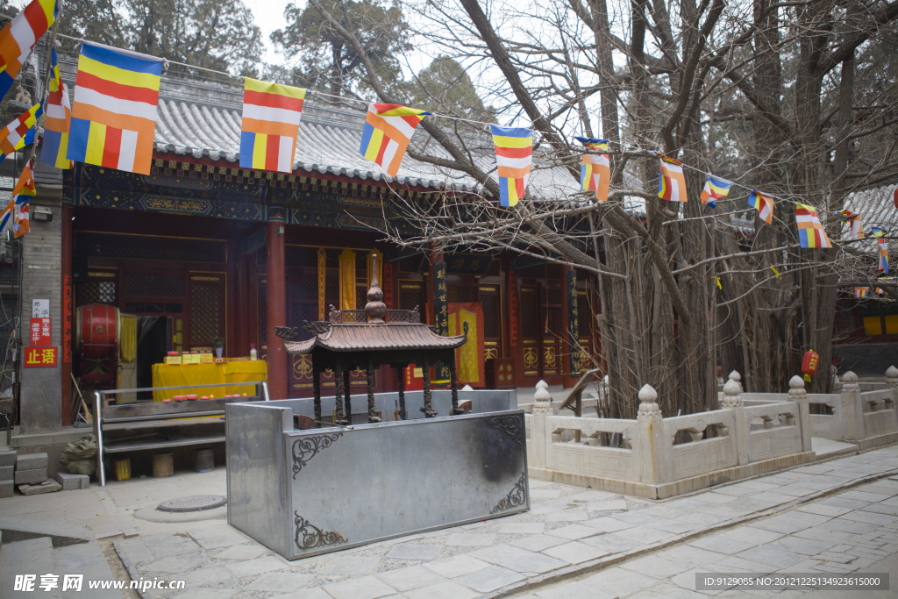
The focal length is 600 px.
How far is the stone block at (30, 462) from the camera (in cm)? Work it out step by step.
Endpoints: (16, 463), (48, 460)
Real size ≈ 36.9 cm
Size in the image = sqrt((48 - 16)^2 + (463 - 460)^2) = 32 px
Distance = focal length * real size / size in the image = 600 * 36.9 / 32 = 691.9 cm
